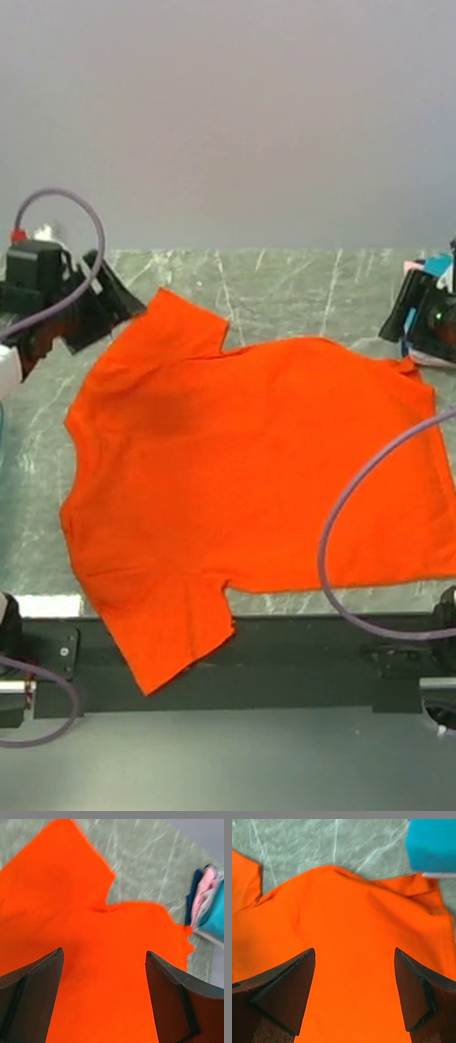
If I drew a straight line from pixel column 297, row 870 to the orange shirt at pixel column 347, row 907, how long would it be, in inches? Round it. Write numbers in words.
five inches
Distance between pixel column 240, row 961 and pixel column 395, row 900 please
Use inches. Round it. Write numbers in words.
fifteen inches
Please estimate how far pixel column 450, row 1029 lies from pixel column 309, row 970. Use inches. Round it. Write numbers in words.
four inches
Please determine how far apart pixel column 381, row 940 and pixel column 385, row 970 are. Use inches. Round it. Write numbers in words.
two inches
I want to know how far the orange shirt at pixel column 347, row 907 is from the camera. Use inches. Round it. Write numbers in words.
thirteen inches
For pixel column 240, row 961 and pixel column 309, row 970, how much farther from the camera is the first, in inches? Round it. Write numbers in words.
thirteen inches
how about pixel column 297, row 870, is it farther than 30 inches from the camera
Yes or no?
no
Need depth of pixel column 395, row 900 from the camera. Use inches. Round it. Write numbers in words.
eleven inches
